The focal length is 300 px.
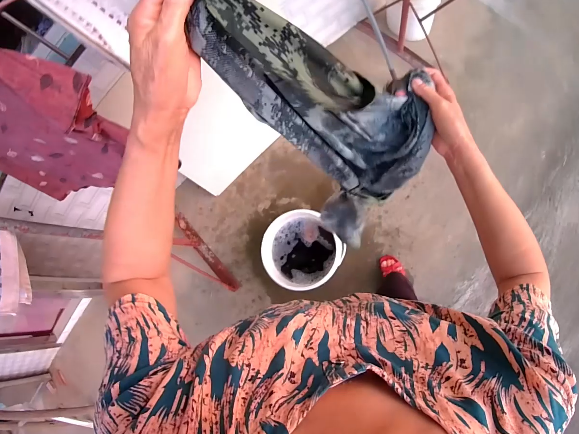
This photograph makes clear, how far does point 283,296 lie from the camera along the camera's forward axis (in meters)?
1.38

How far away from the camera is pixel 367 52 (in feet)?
4.58

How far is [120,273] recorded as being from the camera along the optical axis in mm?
293

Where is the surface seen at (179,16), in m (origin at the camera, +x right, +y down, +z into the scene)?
(-0.081, -0.143, 0.167)

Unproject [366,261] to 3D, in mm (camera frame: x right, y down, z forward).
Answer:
(348, 203, 1307)

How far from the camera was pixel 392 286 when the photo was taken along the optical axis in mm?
845

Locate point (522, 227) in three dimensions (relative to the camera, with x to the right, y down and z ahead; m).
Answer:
(0.304, 0.014, 0.303)

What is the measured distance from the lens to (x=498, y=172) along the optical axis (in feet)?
3.90

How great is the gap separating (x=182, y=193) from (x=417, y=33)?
1.52m

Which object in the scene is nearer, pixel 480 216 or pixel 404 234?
pixel 480 216

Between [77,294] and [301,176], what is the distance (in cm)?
152.3

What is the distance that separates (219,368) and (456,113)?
1.337ft

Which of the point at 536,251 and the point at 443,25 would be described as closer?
the point at 536,251

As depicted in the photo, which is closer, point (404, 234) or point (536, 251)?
point (536, 251)

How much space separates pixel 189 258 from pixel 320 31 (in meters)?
1.34

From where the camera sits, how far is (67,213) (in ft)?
3.56

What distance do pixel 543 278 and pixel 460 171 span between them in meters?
0.20

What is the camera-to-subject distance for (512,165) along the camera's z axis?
117.6cm

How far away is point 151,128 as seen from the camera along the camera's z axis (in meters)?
0.21

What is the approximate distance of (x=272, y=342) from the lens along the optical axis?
0.27m

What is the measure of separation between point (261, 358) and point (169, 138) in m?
0.21
